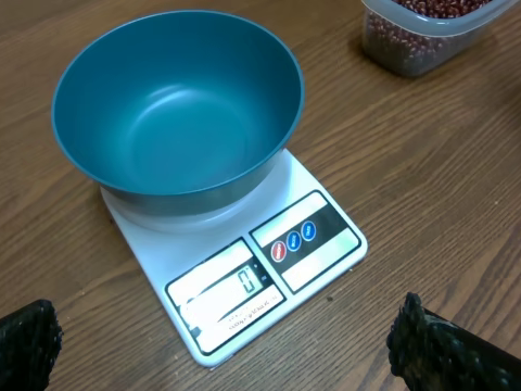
Query: Which side would I find the blue bowl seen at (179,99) on relative to my fingers, left or right?
Result: left
Query: What is the distance that the fingertips are from the scale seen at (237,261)? I need it in centimetres. Roughly is fine.
Result: ~16 centimeters
Query: Looking at this wrist-camera photo, should the end effector go up or down to be pointed right at the blue bowl?
Result: up
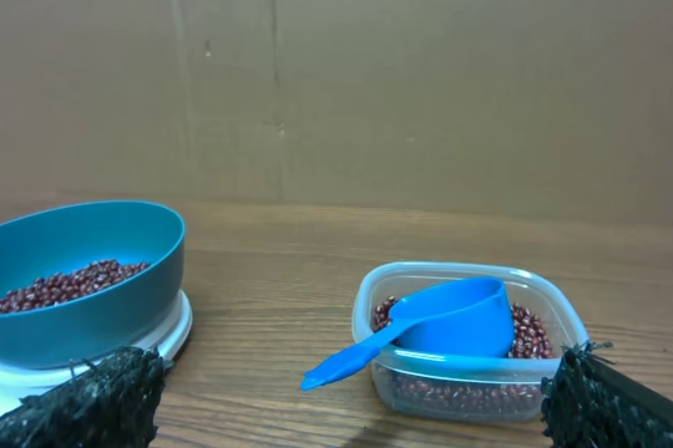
Query: Which side would I find the bowl seen at (46,243) on relative to my fingers, left or right?
Result: left
Query: What is the distance that the fingertips are from the blue scoop? I need it in centimetres. Roughly is fine.
Result: ~17 centimeters
